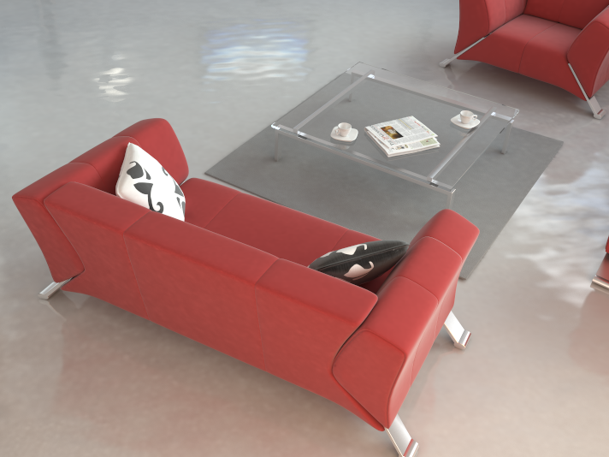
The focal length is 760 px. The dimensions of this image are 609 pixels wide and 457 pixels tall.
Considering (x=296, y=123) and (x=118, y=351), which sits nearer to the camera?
(x=118, y=351)

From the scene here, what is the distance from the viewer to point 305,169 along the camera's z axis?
15.4 ft

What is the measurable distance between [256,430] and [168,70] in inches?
132

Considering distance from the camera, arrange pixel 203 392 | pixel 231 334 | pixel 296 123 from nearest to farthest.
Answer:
1. pixel 231 334
2. pixel 203 392
3. pixel 296 123

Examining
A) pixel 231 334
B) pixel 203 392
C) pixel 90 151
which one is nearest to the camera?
pixel 231 334

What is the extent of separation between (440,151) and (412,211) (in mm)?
386

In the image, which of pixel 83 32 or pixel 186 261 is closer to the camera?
pixel 186 261

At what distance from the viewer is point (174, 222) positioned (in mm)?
3011

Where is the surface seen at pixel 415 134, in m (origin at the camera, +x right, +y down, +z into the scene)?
(0.65, -0.55, 4.45)

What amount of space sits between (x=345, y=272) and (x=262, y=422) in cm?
76

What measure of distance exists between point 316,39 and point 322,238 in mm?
3179

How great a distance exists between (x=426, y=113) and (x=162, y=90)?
1.93 m

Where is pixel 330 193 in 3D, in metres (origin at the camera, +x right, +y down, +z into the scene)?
(0.15, -0.21, 4.48)

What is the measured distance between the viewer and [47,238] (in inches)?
129

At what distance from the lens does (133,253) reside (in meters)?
3.00

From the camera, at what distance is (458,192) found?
4.57 meters

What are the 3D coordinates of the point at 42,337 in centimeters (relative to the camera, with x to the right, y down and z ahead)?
(-121, 50, 347)

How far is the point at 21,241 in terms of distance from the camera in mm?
4006

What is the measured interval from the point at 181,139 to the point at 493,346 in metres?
2.43

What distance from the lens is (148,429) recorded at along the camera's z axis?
3104mm

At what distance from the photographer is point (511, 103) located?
5522 mm

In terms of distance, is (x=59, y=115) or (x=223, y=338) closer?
(x=223, y=338)

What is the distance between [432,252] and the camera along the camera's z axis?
9.84 ft
